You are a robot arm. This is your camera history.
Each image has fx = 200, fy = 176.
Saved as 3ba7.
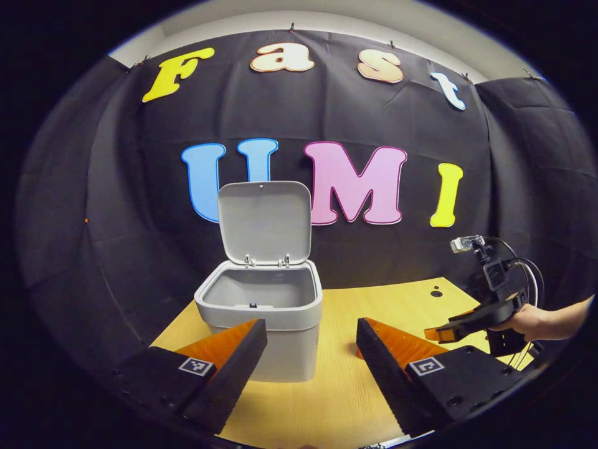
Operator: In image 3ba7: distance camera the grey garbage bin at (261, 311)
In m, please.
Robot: 0.248 metres
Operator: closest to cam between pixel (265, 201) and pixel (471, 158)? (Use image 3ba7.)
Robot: Pixel (265, 201)
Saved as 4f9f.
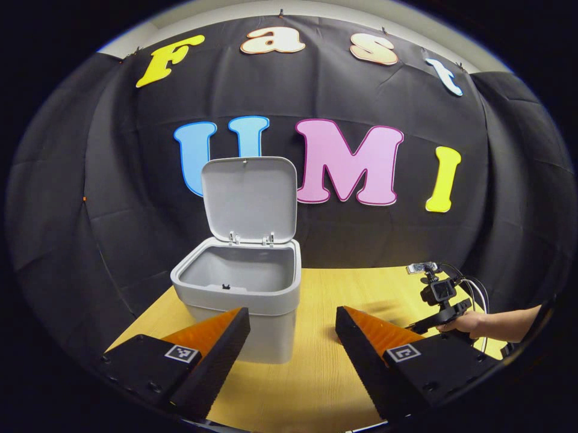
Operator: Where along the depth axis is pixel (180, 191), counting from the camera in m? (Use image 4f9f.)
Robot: 0.624 metres
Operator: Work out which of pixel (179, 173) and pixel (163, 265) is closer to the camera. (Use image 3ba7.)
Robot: Pixel (179, 173)
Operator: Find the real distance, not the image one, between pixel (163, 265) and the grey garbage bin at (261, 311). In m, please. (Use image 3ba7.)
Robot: 0.729 metres
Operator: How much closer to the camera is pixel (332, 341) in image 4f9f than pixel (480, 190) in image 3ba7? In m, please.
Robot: 0.214 metres
